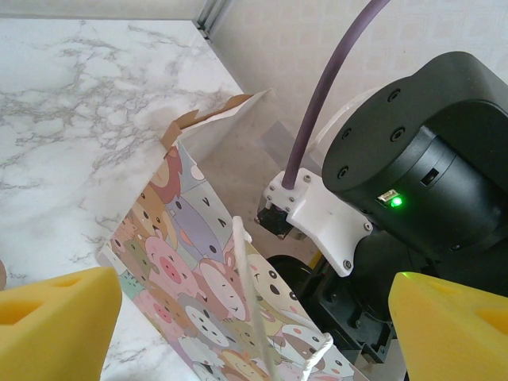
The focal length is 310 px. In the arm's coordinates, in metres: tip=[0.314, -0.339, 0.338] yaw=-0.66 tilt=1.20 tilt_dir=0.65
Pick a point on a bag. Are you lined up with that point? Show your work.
Bag: at (170, 250)
Going straight down, the gripper lands at: (83, 363)
Gap right in the picture ≈ 0.016 m
Gap up in the picture ≈ 0.068 m
Picture right, in the arm's axes = (cos(yaw), sin(yaw)) = (cos(-0.66), sin(-0.66)) = (0.790, -0.613)
Picture up, in the arm's axes = (-sin(yaw), cos(yaw)) = (0.613, 0.790)
Move = gap right * picture right + gap up * picture up = 0.016 * (0.790, -0.613) + 0.068 * (0.613, 0.790) = (0.054, 0.044) m
Target = tip + move = (0.314, -0.339) + (0.054, 0.044) = (0.368, -0.295) m
Distance to move = sqrt(0.054^2 + 0.044^2) = 0.070 m
Lined up (within 0.02 m)? 0.070 >= 0.02, so no
